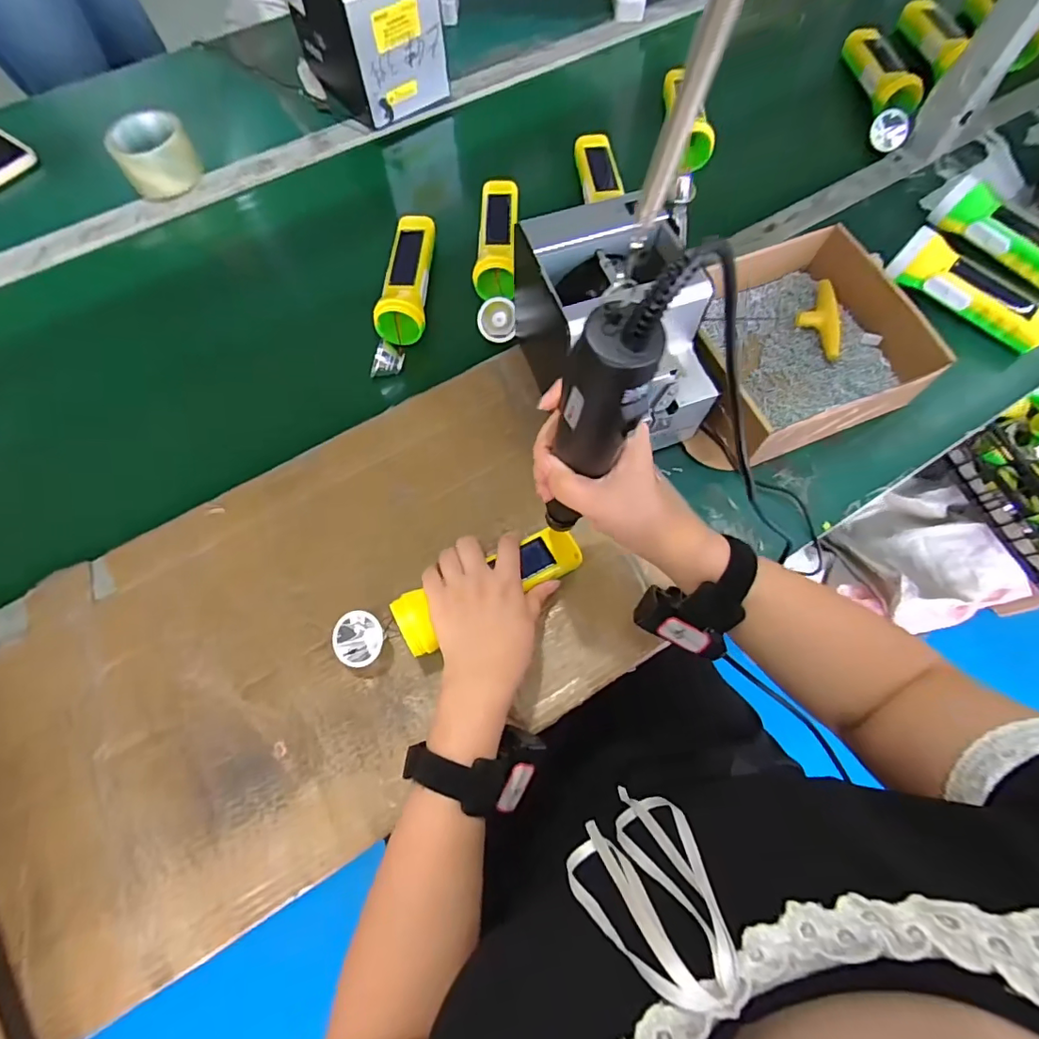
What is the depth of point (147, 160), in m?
0.626
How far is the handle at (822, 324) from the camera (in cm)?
54.3
